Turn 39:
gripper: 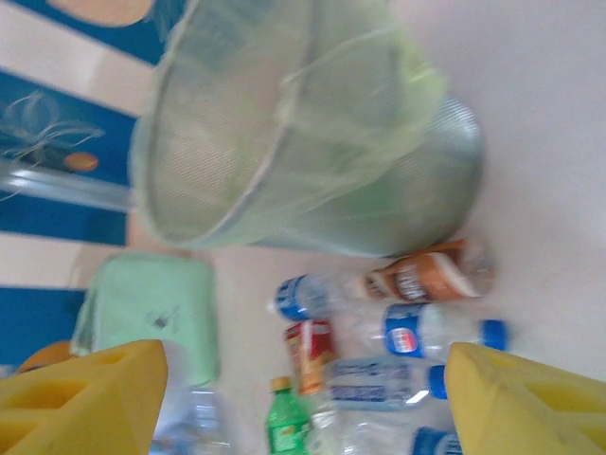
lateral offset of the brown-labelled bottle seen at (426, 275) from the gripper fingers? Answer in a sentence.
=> Laterally, the brown-labelled bottle seen at (426, 275) lies away from the gripper tips by 12.1 centimeters to the right.
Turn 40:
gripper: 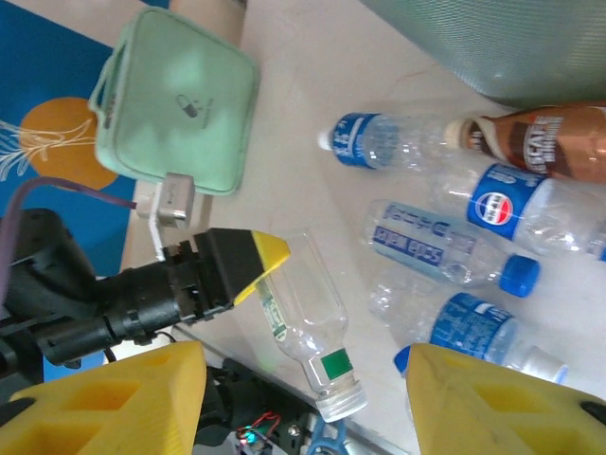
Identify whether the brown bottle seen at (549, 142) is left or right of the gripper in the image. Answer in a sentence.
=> The brown bottle seen at (549, 142) lies to the gripper's right.
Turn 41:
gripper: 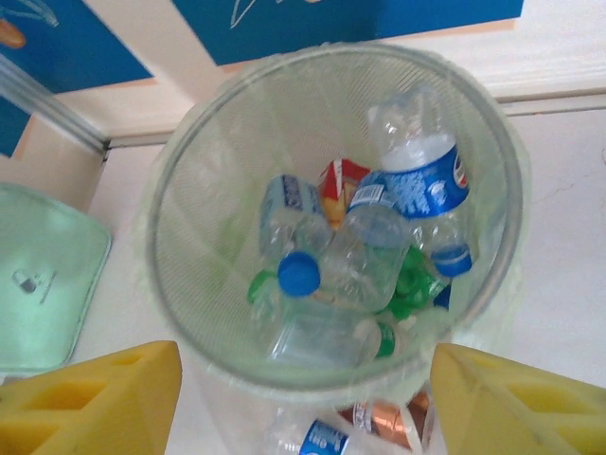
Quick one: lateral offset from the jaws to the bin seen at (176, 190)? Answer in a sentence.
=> The off-center distance of the bin seen at (176, 190) from the gripper centerline is 10.8 centimeters to the left.
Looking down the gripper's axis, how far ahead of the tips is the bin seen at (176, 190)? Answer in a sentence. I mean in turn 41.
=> Along the gripper's pointing direction, the bin seen at (176, 190) lies ahead of the fingertips by 22.4 centimeters.
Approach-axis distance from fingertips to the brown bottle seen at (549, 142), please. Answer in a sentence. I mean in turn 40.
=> The forward distance from the fingertips along the approach axis to the brown bottle seen at (549, 142) is 20.4 centimeters.
